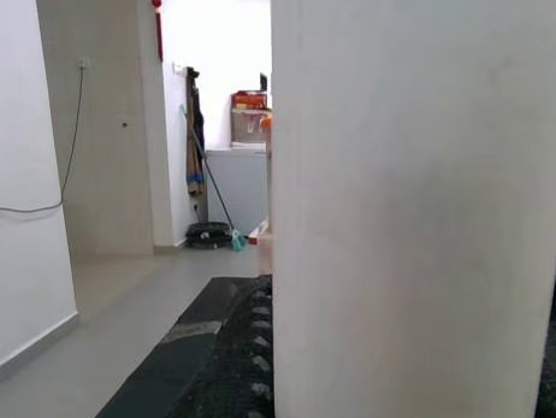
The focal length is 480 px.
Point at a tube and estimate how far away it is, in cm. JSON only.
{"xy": [423, 268], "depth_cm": 5.5}
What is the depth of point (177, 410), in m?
0.06
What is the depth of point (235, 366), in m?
0.06
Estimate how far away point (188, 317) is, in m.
0.65
